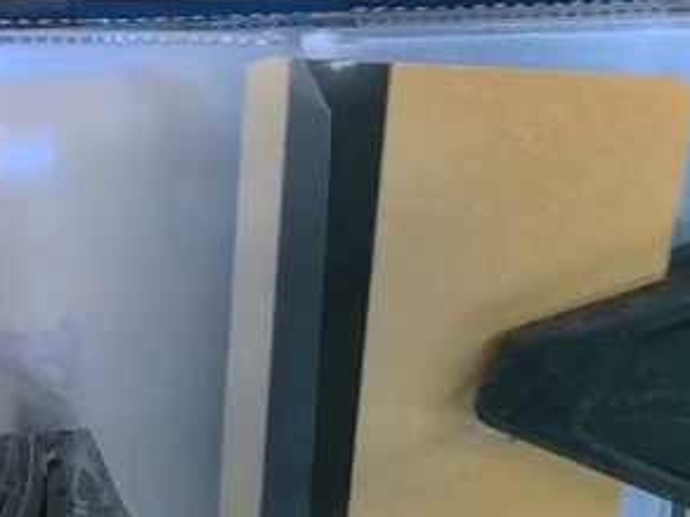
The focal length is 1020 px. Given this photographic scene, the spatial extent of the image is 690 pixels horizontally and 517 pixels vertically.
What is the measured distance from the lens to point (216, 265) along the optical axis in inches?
5.94

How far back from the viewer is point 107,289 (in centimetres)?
14.6

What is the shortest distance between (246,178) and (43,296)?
34mm

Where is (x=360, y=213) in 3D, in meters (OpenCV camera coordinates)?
(0.001, -0.006, 0.137)

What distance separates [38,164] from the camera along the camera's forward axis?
139mm

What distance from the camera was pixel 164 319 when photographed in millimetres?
150

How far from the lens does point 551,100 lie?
132mm

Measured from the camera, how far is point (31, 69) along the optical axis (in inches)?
5.39

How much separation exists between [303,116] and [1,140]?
4.2 centimetres

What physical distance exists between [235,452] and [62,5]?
0.233 feet

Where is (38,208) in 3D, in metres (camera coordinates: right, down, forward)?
(-0.043, -0.007, 0.140)

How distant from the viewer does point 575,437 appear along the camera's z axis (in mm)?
136

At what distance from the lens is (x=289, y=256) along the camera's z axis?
144 mm

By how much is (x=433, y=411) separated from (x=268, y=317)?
0.026m

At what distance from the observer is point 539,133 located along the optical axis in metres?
0.133

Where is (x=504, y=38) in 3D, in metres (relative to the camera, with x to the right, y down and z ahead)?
(0.022, -0.032, 0.156)

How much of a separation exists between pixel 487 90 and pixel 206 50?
4.0cm
